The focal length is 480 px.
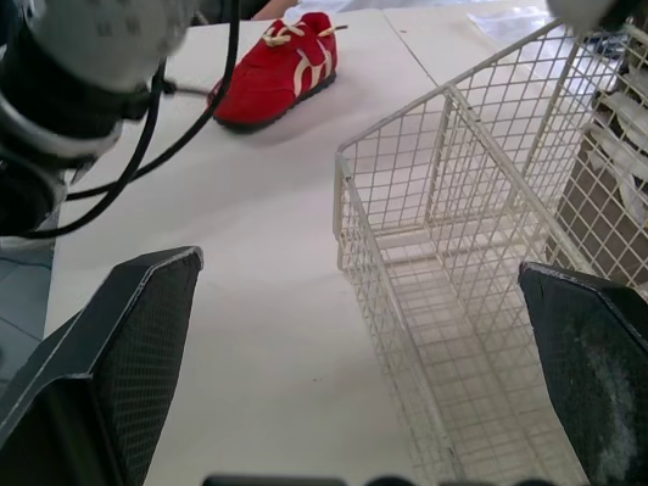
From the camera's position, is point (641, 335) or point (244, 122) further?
point (244, 122)

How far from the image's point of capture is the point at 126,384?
0.217 feet

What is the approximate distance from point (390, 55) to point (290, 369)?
437 mm

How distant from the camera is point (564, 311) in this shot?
0.083 meters

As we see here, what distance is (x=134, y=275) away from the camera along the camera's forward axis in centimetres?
7.5

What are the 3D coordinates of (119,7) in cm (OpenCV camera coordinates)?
(-7.8, -9.0, 18.4)

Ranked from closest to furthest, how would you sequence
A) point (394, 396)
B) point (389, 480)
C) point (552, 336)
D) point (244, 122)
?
point (389, 480) < point (552, 336) < point (394, 396) < point (244, 122)

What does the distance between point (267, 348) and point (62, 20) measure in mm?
199

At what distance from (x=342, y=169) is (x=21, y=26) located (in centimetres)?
17.7

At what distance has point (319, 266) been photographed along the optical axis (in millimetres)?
345

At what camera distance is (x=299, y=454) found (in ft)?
0.817

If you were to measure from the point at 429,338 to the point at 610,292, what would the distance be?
233mm

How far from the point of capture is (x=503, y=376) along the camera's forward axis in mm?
276

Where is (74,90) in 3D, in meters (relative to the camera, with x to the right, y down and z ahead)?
(-0.108, -0.066, 0.209)

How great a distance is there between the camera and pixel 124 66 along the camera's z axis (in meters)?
0.205

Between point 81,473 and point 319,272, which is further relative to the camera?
point 319,272

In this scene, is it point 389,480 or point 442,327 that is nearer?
point 389,480

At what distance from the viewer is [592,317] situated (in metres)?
0.075

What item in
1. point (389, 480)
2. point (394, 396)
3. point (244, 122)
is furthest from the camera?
point (244, 122)

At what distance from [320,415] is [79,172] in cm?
18.6

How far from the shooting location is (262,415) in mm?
265

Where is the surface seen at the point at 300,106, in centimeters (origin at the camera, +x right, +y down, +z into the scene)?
(-2.6, -14.2, 50.4)

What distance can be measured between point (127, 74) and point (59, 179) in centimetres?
7.2
